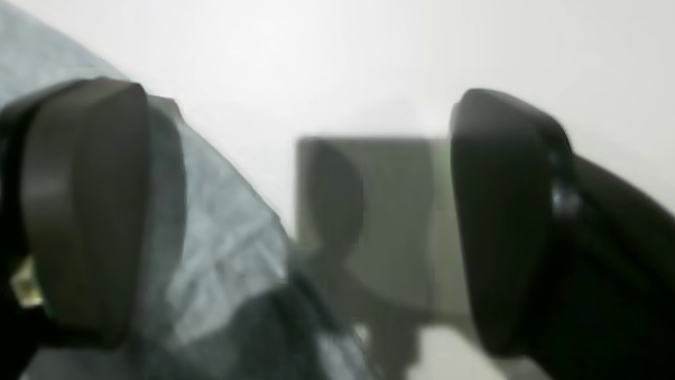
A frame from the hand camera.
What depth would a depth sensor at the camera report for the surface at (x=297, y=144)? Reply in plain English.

It's roughly 12.7 cm from the lens.

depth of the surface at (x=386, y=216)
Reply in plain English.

13.0 cm.

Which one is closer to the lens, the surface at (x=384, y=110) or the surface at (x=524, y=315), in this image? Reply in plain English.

Pretty sure it's the surface at (x=524, y=315).

